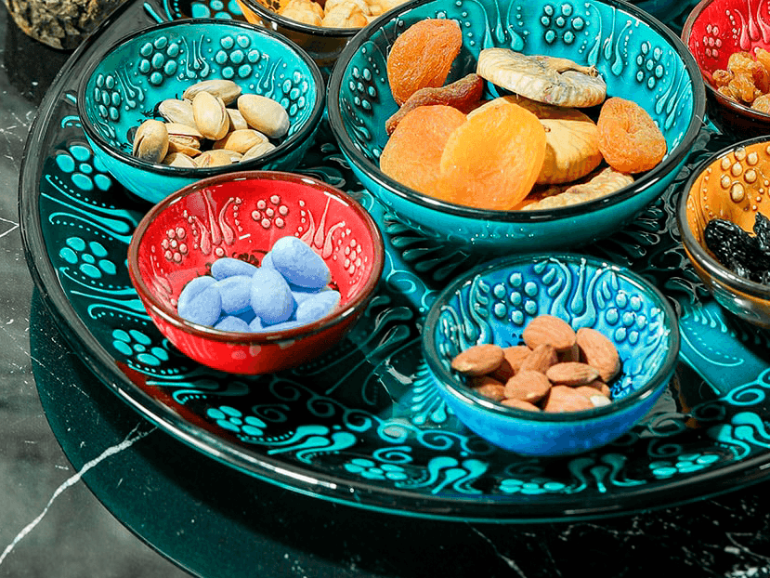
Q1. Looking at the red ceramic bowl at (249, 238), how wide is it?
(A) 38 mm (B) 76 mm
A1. B

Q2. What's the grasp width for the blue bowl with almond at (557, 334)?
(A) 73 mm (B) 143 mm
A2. A

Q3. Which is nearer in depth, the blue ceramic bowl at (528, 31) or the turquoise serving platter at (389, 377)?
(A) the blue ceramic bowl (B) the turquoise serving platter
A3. B

